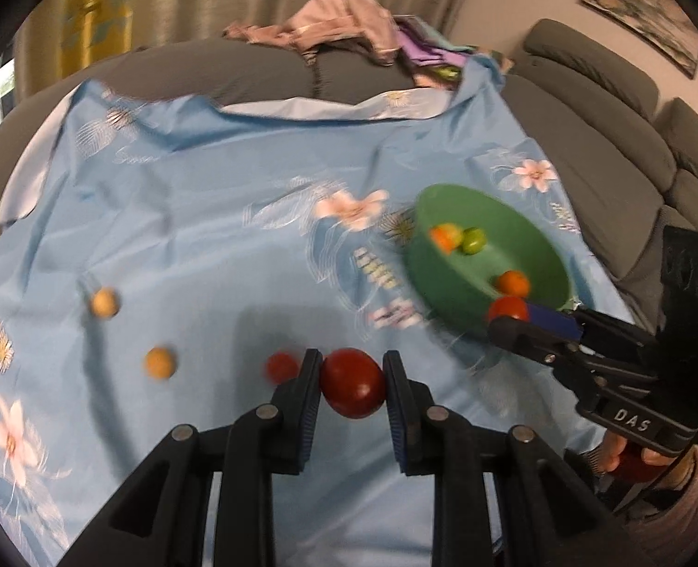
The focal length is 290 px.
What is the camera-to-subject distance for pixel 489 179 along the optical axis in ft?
1.914

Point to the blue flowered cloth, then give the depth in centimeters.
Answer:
(215, 243), 26.9 centimeters

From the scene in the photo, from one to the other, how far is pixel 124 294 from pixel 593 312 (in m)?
0.408

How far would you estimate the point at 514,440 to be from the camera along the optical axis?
5.9 cm

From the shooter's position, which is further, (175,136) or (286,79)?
(286,79)

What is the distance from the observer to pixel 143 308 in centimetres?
21.9

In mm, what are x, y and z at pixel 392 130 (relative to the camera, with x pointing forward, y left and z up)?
(546, -91, 331)

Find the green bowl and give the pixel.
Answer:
(453,281)

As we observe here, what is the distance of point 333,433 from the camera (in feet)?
0.628

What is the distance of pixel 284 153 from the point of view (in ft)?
1.424

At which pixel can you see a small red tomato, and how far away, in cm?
(281, 366), 20.1 cm

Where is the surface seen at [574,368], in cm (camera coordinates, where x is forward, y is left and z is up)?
(9.5, -10.3, -3.9)

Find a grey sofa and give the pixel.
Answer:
(610, 137)

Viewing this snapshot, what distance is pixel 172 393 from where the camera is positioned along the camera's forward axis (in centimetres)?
18.2

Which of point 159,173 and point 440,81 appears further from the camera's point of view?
point 440,81

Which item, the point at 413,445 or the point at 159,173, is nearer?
the point at 413,445

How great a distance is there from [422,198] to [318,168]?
0.197 meters

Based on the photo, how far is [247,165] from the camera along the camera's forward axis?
0.394 meters

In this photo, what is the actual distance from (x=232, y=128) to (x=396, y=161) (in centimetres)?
31.3

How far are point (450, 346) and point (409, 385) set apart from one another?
18.8 centimetres

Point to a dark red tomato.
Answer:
[352,389]

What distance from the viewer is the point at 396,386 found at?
9.2cm
